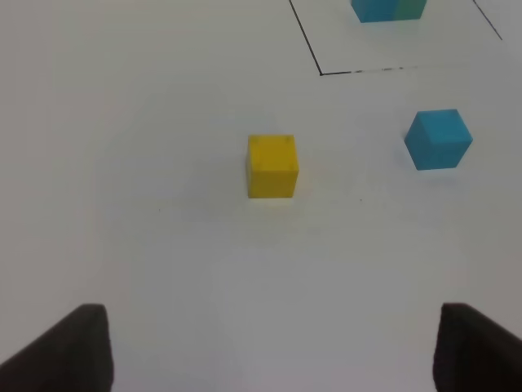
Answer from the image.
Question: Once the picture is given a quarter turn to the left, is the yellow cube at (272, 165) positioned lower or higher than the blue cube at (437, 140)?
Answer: lower

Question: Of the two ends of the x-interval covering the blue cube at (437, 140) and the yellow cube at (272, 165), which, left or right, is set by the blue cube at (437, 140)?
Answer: right

